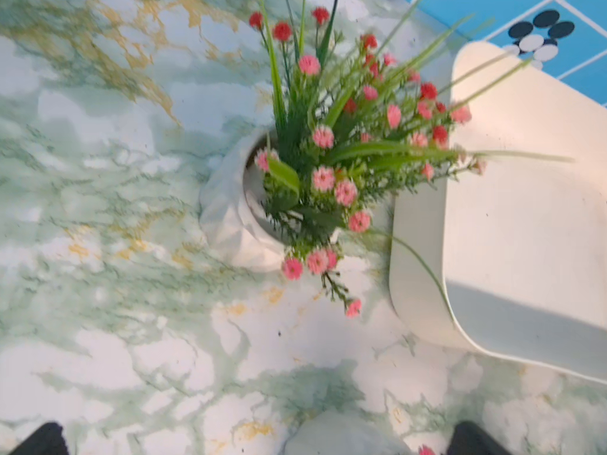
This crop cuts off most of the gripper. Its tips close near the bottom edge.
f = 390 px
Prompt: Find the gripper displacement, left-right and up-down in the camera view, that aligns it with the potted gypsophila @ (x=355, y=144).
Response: Right: 51mm, up: 32mm.

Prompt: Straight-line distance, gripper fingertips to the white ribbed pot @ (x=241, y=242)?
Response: 164mm.

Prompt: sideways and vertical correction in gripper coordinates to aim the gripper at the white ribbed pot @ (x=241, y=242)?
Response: Left: 6mm, down: 39mm.

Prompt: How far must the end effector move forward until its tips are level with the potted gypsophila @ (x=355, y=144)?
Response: 125mm.

